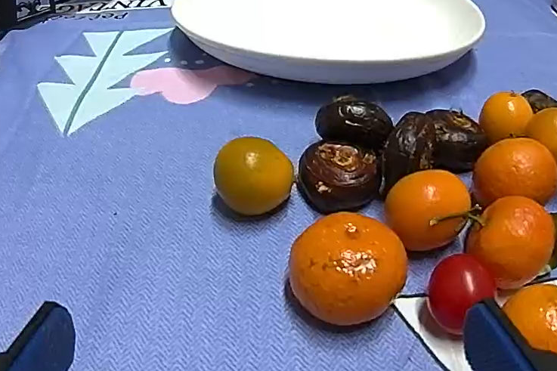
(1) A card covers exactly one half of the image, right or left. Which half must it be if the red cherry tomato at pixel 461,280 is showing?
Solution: left
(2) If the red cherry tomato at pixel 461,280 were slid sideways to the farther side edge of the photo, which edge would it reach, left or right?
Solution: left
